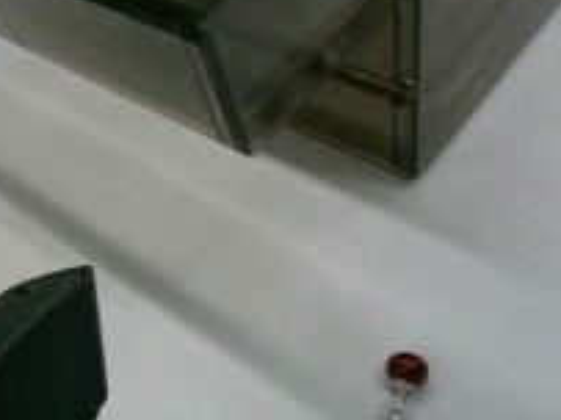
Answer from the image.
- foreground pick, point (457, 352) vs point (523, 23): Point (457, 352).
- point (219, 136) z-depth: 12 centimeters.
- nearer item, point (357, 34) vs point (197, 150): Point (357, 34).
- camera proximity point (214, 128) vs point (158, 247): Point (214, 128).
- real distance point (523, 23) to point (214, 128): 15 centimeters.
